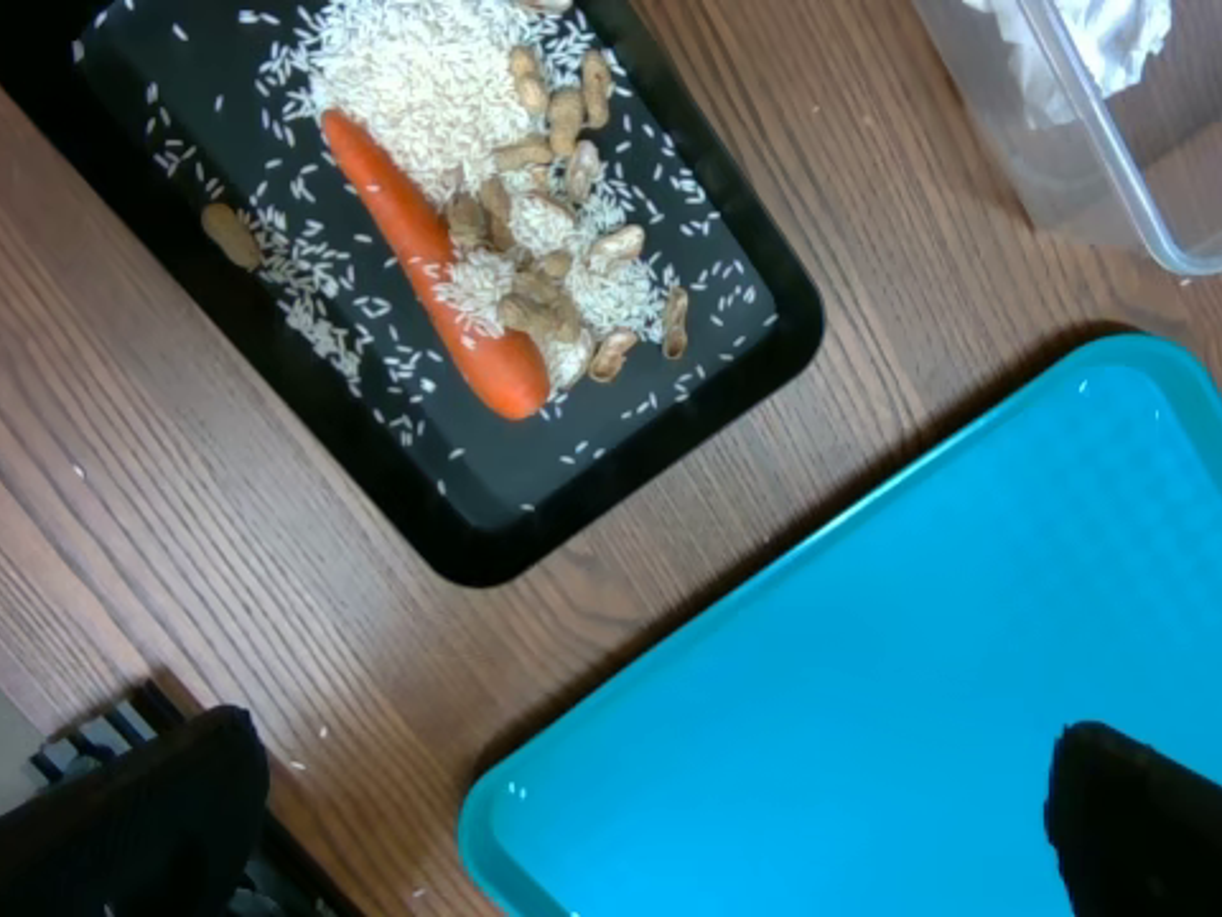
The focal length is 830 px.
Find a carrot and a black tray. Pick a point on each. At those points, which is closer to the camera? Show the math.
Carrot: at (500, 365), depth ≈ 32.3 cm
Black tray: at (484, 508), depth ≈ 36.6 cm
Depths: 32.3 < 36.6
Closer to the camera: carrot
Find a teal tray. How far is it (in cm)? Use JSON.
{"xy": [1067, 582], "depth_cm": 39.9}
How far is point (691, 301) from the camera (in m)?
0.347
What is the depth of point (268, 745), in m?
0.390
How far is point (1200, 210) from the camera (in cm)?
28.6
